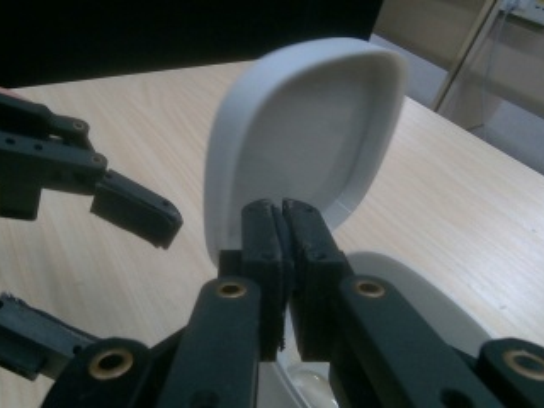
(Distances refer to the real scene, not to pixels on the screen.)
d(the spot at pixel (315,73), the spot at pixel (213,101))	35.7 cm
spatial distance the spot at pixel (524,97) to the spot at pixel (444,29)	42.5 cm
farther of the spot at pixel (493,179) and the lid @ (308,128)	The spot at pixel (493,179)
